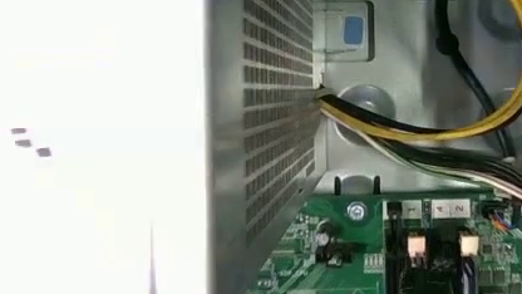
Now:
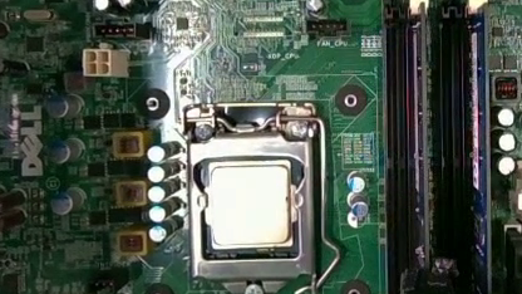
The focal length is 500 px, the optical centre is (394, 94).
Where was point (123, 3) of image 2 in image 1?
hidden
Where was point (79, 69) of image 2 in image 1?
hidden
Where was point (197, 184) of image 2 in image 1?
out of view
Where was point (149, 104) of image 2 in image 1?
out of view
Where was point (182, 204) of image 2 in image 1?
out of view
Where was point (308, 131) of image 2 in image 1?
out of view
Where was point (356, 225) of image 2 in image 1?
out of view
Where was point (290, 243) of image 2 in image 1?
out of view
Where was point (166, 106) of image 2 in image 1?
out of view
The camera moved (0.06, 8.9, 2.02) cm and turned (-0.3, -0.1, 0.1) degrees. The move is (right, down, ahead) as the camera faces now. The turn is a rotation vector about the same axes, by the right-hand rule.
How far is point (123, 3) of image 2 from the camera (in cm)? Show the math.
In image 1: hidden, so can't triangulate
Depth: about 17.7 cm
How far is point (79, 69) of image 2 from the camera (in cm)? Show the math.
In image 1: hidden, so can't triangulate
Depth: about 18.7 cm
